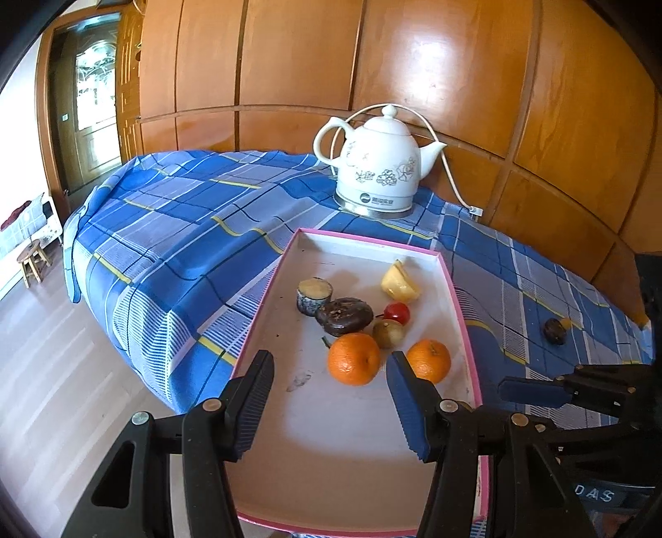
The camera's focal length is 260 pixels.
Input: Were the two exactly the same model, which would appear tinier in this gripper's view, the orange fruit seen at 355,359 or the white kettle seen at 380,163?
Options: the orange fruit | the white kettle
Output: the white kettle
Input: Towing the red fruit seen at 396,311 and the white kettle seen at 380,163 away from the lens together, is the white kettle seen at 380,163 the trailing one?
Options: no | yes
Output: no
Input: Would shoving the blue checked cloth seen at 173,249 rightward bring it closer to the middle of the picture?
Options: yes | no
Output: yes
